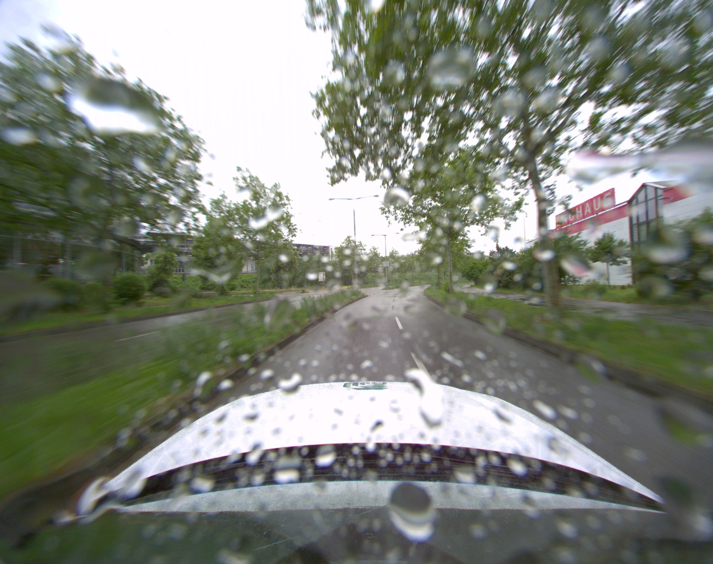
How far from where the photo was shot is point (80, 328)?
30.3 feet

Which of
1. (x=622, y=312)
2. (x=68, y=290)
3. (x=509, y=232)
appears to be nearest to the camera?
(x=622, y=312)

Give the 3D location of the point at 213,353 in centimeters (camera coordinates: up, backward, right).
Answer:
(-112, -415, -231)

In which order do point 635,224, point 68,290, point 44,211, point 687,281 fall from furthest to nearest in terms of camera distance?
1. point 635,224
2. point 68,290
3. point 44,211
4. point 687,281

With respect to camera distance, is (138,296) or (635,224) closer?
(138,296)

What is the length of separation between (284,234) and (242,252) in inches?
206

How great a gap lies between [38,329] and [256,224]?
54.0ft

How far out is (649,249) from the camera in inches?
468

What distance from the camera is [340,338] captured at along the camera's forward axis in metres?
7.50

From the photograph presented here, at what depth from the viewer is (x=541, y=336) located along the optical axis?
21.3 ft

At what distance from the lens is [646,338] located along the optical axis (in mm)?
5933

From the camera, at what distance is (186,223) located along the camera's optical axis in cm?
1550

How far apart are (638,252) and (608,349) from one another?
11112mm

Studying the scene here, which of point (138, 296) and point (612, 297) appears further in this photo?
point (138, 296)

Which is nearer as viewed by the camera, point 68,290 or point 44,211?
point 44,211

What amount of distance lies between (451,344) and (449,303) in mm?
10569

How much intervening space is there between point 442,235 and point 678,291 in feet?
61.1

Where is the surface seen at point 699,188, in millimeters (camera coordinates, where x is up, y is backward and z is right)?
(7339, -21695, 27517)

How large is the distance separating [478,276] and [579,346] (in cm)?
4416

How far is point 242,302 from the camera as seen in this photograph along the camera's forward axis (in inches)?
783

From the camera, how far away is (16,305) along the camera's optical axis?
13856 mm

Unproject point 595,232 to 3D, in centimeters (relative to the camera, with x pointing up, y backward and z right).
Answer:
(618, -3484, 3055)

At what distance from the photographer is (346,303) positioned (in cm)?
1764
